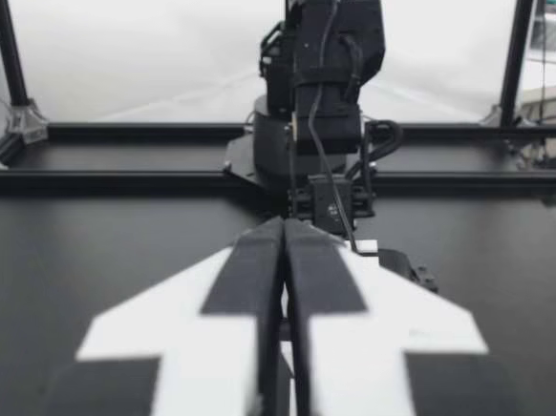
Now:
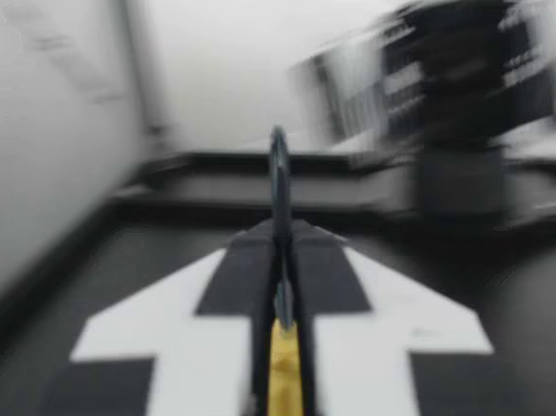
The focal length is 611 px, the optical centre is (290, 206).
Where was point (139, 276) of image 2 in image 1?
[11, 244]
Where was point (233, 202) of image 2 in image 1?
[97, 172]
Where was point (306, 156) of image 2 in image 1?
[163, 124]
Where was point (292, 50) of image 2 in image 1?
[146, 27]
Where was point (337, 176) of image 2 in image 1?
[194, 145]
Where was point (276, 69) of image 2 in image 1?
[131, 44]
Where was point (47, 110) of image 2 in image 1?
out of view
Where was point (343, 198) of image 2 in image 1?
[199, 165]
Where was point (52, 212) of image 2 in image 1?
out of view
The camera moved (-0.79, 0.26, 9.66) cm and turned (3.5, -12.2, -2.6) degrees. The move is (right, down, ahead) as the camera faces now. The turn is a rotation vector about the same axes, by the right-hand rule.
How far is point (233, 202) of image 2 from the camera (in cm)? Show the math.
Same point in image 1: (97, 172)
Lens distortion: small
Corrected for the turn = (97, 172) rotated by (-3.5, 12.2, 2.6) degrees = (234, 205)
Disparity in y = 205 - 202 = 3 px, too small to triangulate
Depth ≈ 72.3 cm
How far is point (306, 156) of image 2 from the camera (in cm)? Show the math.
Same point in image 1: (163, 124)
Lens distortion: small
Corrected for the turn = (163, 124) rotated by (-3.5, 12.2, 2.6) degrees = (298, 161)
Disparity in x = 298 - 306 = -8 px, too small to triangulate
Depth ≈ 84.4 cm
